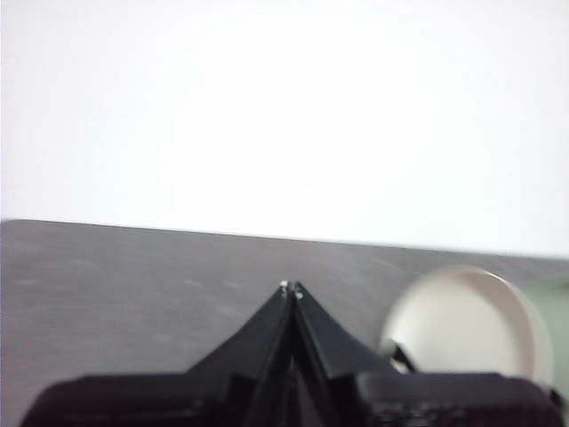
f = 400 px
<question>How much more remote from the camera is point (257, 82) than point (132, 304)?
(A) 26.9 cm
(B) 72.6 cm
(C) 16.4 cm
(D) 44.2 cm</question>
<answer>C</answer>
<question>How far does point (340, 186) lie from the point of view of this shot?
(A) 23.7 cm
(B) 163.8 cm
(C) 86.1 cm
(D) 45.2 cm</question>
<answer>C</answer>
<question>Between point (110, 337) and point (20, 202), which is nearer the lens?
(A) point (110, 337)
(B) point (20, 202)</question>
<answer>A</answer>
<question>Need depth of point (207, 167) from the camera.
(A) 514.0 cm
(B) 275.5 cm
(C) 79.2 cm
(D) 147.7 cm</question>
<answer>C</answer>
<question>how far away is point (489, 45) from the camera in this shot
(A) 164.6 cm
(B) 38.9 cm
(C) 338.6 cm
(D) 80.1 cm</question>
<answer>D</answer>
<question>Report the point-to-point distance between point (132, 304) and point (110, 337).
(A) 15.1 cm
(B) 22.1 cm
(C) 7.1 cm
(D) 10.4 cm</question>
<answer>C</answer>
